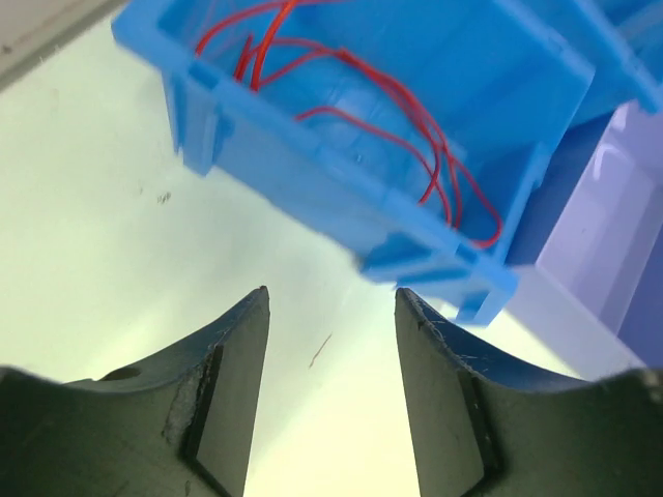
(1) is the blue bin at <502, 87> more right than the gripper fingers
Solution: Yes
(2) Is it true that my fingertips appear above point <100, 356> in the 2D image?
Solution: Yes
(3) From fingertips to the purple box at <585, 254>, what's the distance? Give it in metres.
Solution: 0.311 metres
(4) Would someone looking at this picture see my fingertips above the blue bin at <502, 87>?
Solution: No
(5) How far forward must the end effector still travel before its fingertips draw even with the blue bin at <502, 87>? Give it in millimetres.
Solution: 178 millimetres
